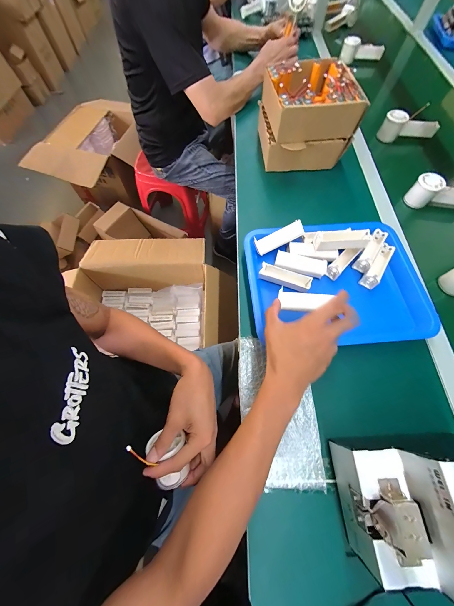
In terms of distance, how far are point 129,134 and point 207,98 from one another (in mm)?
869

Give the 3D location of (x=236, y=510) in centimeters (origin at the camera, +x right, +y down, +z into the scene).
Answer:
(1.1, 23.7, 24.9)

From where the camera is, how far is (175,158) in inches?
35.31

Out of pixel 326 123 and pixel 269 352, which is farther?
pixel 326 123

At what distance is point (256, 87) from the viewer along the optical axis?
72.6 centimetres

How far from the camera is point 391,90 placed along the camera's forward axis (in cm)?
123.5

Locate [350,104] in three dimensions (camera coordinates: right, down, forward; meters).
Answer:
(0.271, -0.434, 0.476)

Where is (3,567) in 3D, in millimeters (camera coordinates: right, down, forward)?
(-225, 265, 218)

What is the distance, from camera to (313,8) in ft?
3.479

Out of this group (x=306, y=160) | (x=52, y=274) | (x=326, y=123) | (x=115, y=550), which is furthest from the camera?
(x=306, y=160)

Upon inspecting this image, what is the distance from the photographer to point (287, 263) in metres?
0.449

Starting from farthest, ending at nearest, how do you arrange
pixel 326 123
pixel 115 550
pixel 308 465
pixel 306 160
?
1. pixel 306 160
2. pixel 326 123
3. pixel 308 465
4. pixel 115 550

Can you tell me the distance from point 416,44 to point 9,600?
84.90 inches

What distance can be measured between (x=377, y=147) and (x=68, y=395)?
1.006 metres

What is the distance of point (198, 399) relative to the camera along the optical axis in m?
0.304

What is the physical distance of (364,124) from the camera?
4.588 feet

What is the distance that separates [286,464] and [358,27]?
2602mm

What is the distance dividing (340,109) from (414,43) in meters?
1.282

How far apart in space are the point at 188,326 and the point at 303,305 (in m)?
0.684

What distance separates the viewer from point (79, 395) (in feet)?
0.736

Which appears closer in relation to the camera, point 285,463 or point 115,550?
point 115,550

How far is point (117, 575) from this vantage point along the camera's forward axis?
238 millimetres

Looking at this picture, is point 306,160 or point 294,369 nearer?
point 294,369
